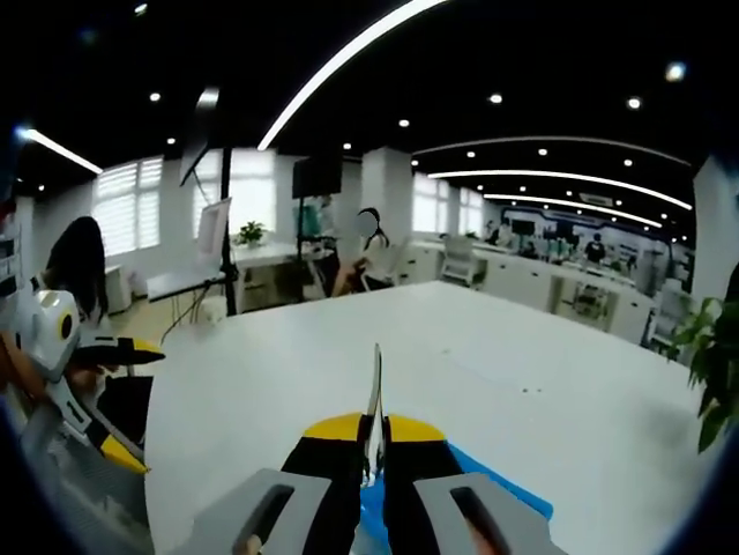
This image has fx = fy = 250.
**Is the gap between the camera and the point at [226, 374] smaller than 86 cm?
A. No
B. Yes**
B

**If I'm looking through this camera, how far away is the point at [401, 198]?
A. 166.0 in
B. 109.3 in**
A

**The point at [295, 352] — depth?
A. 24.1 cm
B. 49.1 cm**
B

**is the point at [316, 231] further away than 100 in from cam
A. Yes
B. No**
B

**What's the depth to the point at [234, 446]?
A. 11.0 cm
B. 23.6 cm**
B

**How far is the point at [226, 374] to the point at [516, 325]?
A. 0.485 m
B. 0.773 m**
B

